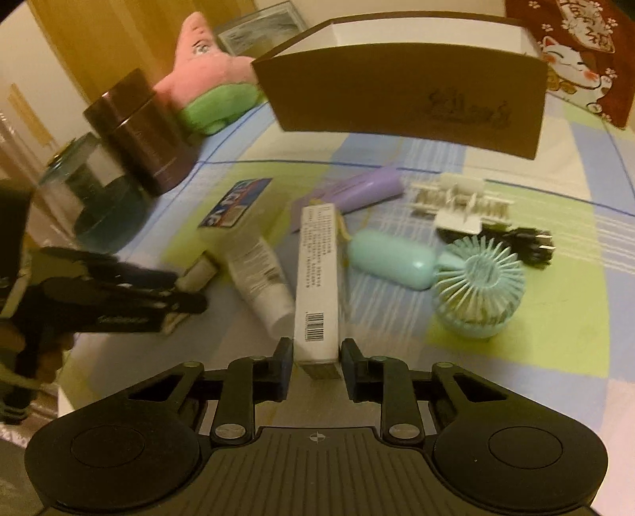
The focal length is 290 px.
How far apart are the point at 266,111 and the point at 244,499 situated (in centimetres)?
54.1

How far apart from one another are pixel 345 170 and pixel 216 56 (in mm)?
335

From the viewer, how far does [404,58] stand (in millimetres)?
222

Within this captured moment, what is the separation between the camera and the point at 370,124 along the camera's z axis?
0.321 m

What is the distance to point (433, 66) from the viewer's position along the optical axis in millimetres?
216

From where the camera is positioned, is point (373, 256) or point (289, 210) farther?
point (289, 210)

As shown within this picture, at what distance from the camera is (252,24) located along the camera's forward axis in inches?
18.64

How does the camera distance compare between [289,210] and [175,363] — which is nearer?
[175,363]

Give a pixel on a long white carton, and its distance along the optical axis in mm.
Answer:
(317, 278), 159 mm

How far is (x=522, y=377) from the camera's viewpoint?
0.149 metres

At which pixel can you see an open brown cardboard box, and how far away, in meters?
(404,95), 0.262 meters

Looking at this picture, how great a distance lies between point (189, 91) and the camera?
0.388 meters

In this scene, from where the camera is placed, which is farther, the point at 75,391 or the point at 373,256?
the point at 75,391

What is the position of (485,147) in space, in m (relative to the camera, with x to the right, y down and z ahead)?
(0.184, -0.139, 0.265)

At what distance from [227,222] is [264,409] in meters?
0.162

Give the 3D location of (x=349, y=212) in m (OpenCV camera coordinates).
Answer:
(0.030, -0.058, 0.271)

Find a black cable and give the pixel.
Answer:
[528,242]

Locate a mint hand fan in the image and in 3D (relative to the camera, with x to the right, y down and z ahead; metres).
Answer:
(472, 286), at (0.094, 0.007, 0.162)

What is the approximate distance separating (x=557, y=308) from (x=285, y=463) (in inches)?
8.45

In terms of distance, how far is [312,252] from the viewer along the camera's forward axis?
0.560ft

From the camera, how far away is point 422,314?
19.7cm
